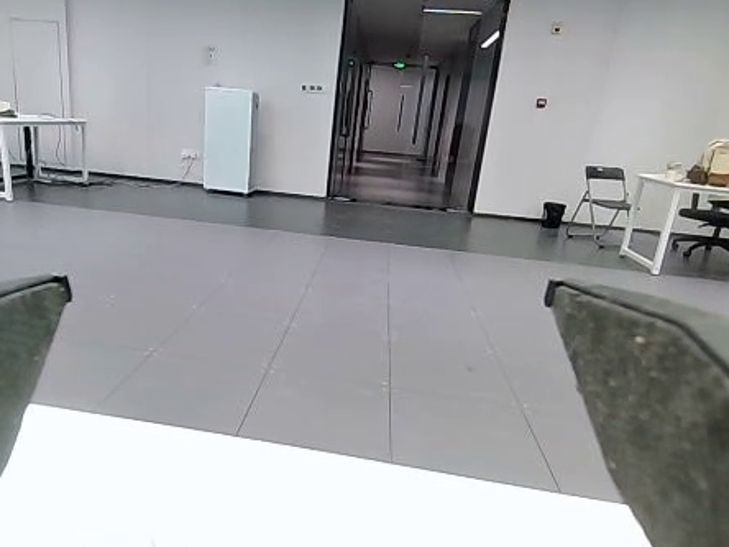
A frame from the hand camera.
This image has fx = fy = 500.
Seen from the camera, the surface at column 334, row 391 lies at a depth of 196 centimetres.
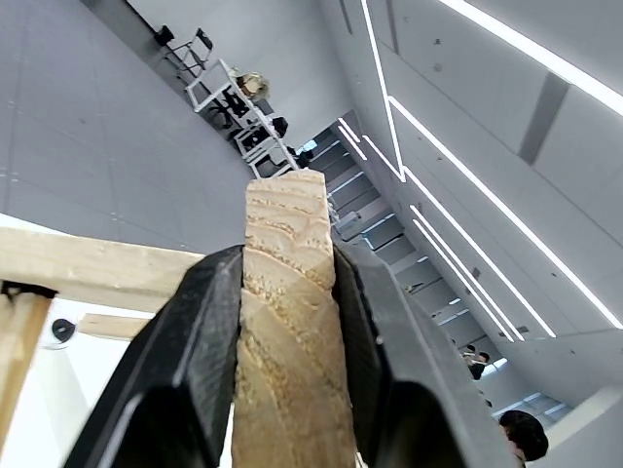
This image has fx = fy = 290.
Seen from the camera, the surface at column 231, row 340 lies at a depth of 7 centimetres.
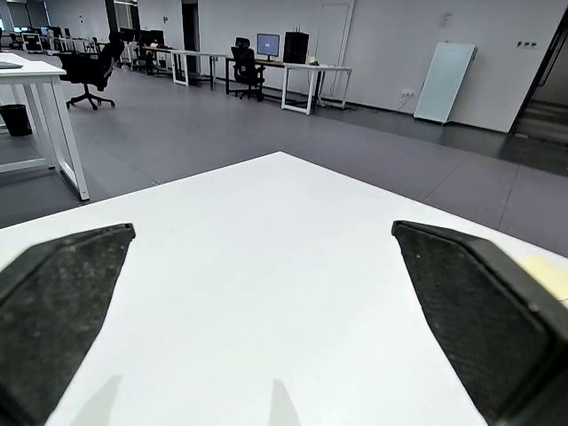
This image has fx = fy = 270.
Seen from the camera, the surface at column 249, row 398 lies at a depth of 15 centimetres.
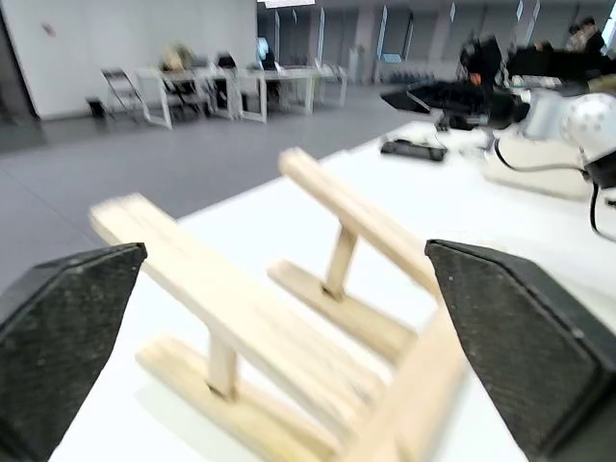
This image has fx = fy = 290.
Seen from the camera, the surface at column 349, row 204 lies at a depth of 26 centimetres.
